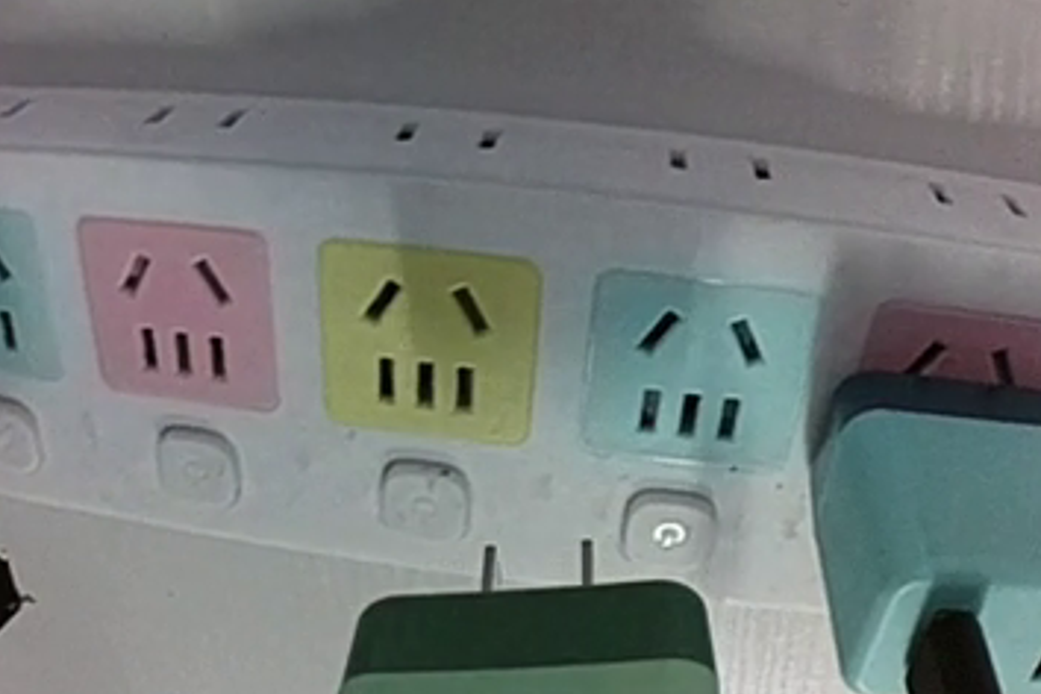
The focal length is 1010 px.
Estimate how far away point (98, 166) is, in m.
0.15
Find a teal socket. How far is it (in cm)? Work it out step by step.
Pixel: (698, 371)
Opposite edges: (590, 357), (805, 385)
Apparent size = √((805 - 590)² + (385 - 357)²) = 217 px
Real size ≈ 3.4 cm
Depth = focal length · real size / apparent size = 1010 · 3.4 / 217 = 15.8 cm
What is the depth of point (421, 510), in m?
0.18
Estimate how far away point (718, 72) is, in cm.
16.3
